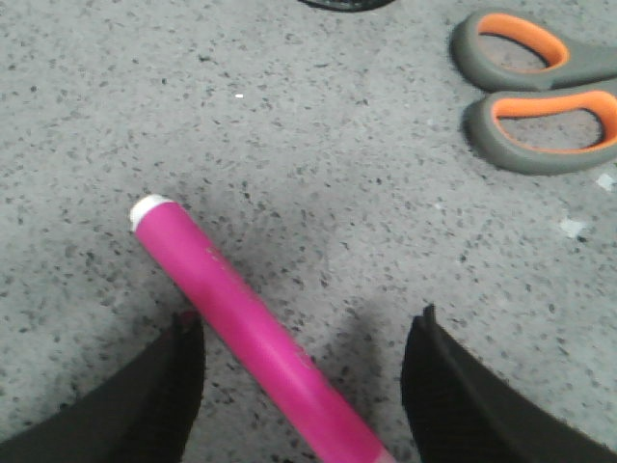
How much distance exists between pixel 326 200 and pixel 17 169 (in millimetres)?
98

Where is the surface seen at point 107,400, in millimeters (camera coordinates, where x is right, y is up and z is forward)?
(-31, -29, 74)

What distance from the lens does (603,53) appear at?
207mm

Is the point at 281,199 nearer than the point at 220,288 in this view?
No

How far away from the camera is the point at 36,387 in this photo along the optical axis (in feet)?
0.420

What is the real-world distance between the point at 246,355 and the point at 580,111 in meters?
0.168

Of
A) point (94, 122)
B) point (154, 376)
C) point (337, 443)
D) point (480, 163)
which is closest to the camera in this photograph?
point (154, 376)

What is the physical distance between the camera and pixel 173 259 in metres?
0.135

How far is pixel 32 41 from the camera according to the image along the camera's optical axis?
0.167 m

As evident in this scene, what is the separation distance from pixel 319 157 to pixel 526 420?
0.114 m

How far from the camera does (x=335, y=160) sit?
0.171 m

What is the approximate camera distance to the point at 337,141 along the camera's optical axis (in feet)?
0.573

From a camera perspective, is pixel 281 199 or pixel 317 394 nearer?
pixel 317 394

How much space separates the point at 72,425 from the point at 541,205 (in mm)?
168

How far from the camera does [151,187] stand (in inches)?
6.11

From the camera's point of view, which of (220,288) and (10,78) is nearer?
(220,288)

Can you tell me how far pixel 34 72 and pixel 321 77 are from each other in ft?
0.330

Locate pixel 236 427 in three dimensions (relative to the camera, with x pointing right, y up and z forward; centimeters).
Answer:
(-2.0, -6.0, 13.4)

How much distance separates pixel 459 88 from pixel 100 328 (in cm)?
15.8

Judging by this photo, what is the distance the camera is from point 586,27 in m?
0.225

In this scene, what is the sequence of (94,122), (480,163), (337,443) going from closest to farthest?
(337,443) → (94,122) → (480,163)

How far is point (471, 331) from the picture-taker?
15.6 centimetres

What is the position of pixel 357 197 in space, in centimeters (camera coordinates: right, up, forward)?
(1.7, 0.5, 16.7)
